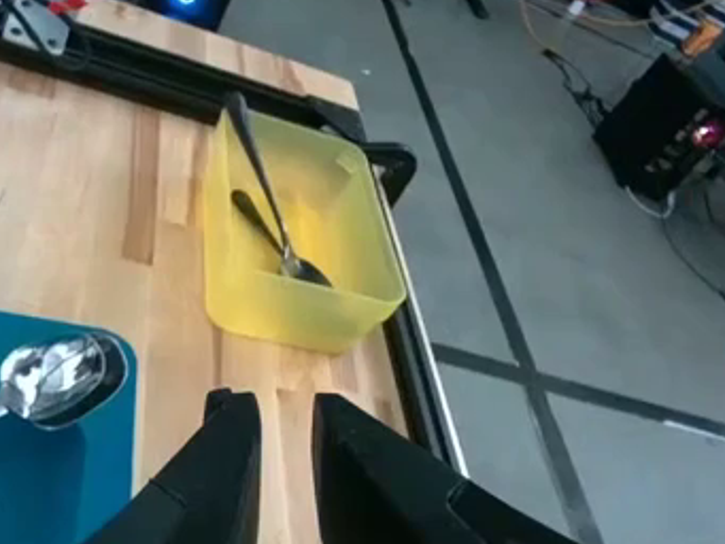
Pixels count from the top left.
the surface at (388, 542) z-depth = 7.4cm.
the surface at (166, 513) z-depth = 6.4cm.
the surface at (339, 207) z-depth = 59.7cm.
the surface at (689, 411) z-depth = 239.3cm.
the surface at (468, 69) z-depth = 378.2cm.
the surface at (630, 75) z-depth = 491.9cm.
